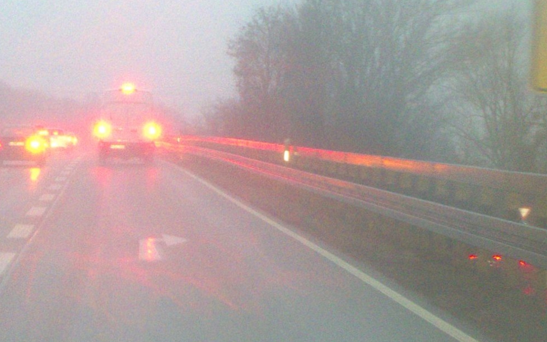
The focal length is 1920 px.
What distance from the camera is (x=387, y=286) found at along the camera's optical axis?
62.7ft

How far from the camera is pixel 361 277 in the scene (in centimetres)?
1945

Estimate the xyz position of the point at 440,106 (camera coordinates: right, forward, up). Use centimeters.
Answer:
(168, 1935, 64)

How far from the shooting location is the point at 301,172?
124ft

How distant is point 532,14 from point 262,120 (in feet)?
61.4

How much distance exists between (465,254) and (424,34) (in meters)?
2.23

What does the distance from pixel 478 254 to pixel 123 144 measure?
48.6m

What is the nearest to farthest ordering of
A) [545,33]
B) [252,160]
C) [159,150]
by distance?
1. [545,33]
2. [252,160]
3. [159,150]

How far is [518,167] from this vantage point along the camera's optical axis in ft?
63.4

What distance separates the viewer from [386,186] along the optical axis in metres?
19.4

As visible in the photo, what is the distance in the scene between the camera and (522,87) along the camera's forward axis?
19.3 meters

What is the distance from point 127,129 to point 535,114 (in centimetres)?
4875

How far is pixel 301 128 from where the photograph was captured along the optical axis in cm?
3787

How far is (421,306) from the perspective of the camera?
16361 mm

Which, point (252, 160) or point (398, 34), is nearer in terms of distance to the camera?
point (398, 34)

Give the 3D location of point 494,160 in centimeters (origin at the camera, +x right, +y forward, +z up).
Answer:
(221, 1934, 11)

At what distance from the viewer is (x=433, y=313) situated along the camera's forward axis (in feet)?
52.0

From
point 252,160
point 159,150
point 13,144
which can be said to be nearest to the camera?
point 252,160

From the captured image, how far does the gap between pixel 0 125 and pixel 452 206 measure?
44.4 meters

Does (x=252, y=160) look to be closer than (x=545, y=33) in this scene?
No

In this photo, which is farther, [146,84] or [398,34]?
[146,84]

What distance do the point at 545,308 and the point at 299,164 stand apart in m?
22.0

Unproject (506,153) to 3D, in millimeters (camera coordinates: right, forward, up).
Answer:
(2332, 19355, 175)
